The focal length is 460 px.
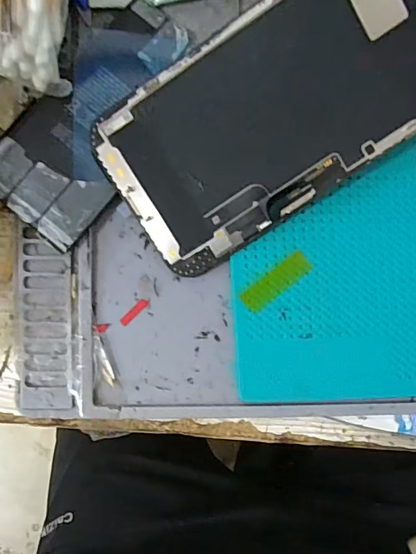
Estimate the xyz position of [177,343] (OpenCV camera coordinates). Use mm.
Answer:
(-12, 29, 185)

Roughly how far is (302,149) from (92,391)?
0.125 metres

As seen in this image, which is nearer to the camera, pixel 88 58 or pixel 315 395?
pixel 315 395

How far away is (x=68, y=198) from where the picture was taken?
18.6 centimetres

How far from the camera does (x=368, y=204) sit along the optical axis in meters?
0.198

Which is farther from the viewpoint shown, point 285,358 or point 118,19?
point 118,19

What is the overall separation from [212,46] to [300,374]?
0.128 m

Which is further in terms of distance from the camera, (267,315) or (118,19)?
(118,19)

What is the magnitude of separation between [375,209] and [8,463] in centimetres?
91.9

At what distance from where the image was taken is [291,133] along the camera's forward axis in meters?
0.186

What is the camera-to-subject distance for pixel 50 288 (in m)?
0.187

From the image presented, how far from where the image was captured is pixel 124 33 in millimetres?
205

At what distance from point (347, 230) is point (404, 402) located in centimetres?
7.7

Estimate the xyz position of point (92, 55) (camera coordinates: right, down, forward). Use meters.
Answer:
(-0.045, -0.084, 0.201)

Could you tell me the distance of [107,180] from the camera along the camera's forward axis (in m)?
0.190

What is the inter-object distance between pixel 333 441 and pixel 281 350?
48 millimetres

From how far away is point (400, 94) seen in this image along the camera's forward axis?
0.605ft

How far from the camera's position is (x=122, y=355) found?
0.183m

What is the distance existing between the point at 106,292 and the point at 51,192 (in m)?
0.042

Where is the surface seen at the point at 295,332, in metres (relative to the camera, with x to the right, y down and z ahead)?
(0.036, 0.024, 0.184)

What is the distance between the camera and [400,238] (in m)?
0.196
